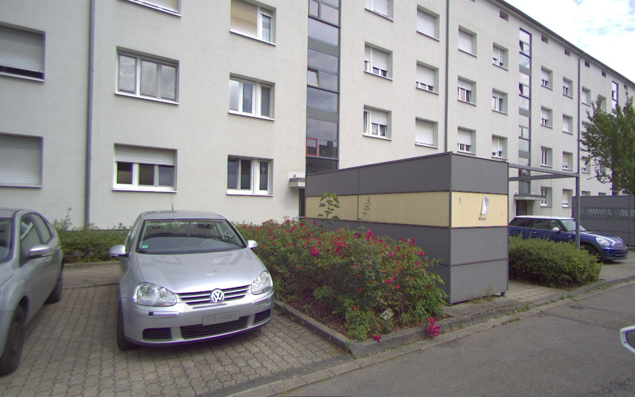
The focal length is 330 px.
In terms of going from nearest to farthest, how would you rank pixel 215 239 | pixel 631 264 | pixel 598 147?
pixel 215 239 < pixel 631 264 < pixel 598 147

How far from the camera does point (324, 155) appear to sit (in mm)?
15423

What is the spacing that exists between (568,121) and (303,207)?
90.6 ft

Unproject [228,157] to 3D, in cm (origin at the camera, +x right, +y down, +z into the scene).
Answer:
(-334, -152, 1184)

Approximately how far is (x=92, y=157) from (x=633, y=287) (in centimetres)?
1346

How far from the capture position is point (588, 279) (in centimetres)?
678

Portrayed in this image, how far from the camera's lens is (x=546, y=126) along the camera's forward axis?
24139 mm

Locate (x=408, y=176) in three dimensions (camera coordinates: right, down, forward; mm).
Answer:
(1524, -398, 5606)

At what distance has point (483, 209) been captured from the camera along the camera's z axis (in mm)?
5399

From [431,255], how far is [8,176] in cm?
1073

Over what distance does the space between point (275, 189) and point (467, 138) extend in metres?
12.9

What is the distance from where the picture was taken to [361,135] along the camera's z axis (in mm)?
14717

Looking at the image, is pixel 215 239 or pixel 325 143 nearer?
pixel 215 239

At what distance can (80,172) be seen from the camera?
365 inches

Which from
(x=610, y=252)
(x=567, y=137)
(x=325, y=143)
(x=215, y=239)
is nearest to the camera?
(x=215, y=239)

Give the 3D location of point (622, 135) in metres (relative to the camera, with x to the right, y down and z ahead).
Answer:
(17.21, -3.58, 18.52)

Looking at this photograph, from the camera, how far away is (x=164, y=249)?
5.40 meters

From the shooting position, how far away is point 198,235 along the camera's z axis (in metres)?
6.37

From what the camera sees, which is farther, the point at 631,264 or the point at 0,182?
the point at 631,264

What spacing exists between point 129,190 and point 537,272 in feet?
36.0

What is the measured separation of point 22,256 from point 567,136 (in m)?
32.5

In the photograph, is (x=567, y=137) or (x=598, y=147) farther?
(x=567, y=137)

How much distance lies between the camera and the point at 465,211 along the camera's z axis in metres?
5.15
